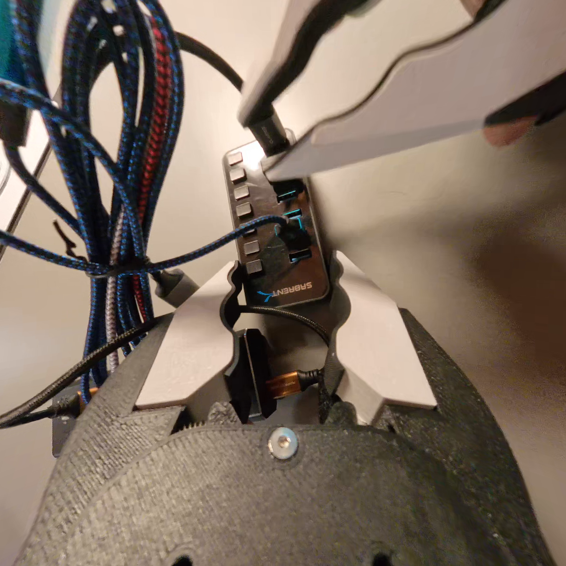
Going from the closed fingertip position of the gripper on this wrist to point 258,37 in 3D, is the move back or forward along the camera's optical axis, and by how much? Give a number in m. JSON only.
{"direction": "forward", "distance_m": 0.049}

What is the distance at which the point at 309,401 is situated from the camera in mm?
143

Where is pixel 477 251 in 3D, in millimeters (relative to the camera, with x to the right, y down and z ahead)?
(105, -17, 128)

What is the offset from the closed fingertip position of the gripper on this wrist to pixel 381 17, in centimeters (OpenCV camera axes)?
(6.9, -17.3, 1.6)

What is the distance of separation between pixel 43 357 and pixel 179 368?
25.1 centimetres

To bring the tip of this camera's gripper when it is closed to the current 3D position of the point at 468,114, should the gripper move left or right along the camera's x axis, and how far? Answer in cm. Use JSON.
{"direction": "right", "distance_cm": 4.7}

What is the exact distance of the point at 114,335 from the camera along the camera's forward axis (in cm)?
9.7

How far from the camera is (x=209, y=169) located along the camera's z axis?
0.197m

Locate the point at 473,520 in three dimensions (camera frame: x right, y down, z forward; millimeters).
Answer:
(33, 41, 41)

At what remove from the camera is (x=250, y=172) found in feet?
0.477

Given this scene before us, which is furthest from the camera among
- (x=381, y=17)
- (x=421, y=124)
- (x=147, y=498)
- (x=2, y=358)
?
(x=2, y=358)

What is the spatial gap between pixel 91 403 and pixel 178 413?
2.3cm

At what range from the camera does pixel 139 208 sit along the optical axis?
7.9 centimetres

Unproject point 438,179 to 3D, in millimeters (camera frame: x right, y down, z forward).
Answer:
(92, -61, 140)

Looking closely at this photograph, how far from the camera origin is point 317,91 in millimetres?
176

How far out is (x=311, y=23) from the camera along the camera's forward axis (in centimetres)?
6.3

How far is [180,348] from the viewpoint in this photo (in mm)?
77

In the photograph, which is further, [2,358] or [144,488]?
[2,358]

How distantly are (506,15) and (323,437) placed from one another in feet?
0.319

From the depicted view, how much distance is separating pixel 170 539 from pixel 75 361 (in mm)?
238

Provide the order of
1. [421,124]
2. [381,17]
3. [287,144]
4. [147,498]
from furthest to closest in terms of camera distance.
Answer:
[381,17] → [287,144] → [421,124] → [147,498]

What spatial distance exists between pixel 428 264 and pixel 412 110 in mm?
93

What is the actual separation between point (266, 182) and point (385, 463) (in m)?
0.137

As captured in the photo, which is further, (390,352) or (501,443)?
(390,352)

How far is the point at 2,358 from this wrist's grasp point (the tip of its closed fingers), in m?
0.314

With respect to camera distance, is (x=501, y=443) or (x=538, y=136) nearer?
(x=501, y=443)

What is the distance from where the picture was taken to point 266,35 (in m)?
0.199
